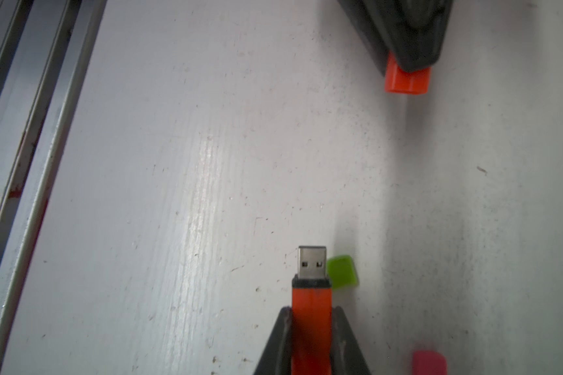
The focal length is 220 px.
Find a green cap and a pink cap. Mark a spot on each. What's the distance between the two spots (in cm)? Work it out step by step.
Green cap: pixel (342, 272), depth ≈ 13.6 cm
Pink cap: pixel (430, 368), depth ≈ 13.3 cm
Offset in the image plane ≈ 7.5 cm
Depth offset = 13.6 − 13.3 = 0.3 cm
Straight-line distance = √(offset in the image plane² + depth offset²) = √(7.5² + 0.3²) = 7.5 cm
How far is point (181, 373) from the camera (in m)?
0.13
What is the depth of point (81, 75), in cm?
14.8
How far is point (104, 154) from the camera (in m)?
0.14
